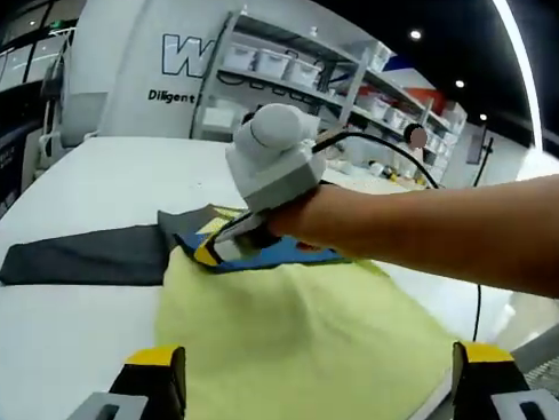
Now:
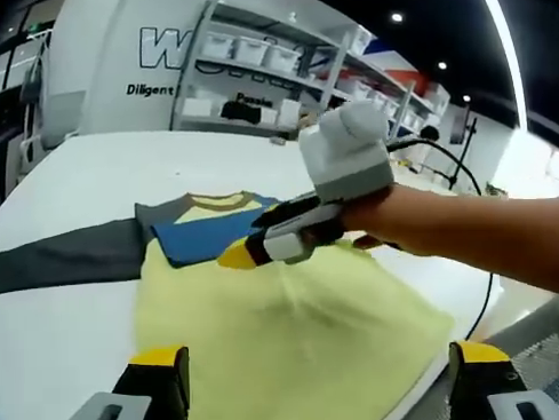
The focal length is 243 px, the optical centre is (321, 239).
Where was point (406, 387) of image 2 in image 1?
[417, 402]
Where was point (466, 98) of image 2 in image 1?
[483, 117]
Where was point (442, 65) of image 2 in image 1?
[460, 83]
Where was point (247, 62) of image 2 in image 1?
[268, 75]
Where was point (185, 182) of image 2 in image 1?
[207, 192]
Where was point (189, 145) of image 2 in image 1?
[210, 156]
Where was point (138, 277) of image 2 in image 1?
[160, 283]
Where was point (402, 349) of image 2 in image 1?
[415, 366]
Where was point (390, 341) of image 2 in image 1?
[404, 358]
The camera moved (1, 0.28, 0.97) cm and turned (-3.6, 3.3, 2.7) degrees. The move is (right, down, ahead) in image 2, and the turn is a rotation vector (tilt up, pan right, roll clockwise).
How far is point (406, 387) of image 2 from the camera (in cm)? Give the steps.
Same point in image 1: (417, 402)
Lens distortion: too large to triangulate
Depth by eye ≈ 20.2 cm
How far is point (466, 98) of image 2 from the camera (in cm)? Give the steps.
Same point in image 1: (483, 117)
Lens distortion: too large to triangulate
Depth by eye ≈ 415.7 cm
